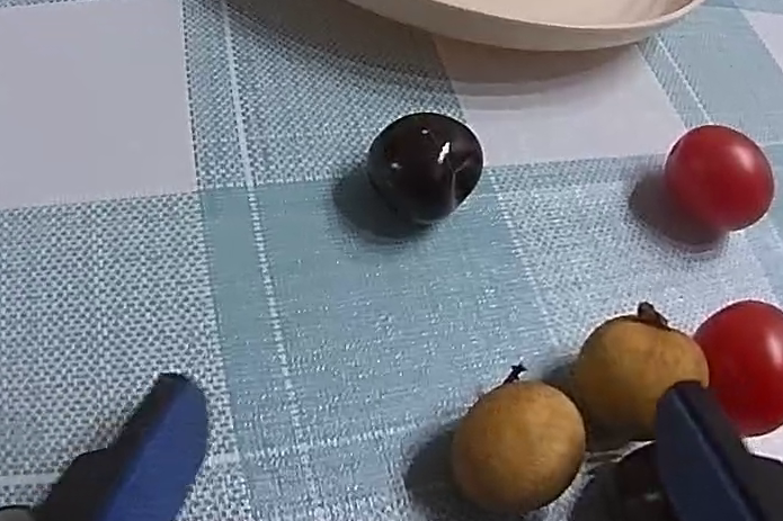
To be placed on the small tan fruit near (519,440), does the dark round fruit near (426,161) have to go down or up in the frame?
down
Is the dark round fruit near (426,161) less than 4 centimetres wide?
yes
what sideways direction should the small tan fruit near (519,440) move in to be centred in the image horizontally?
left
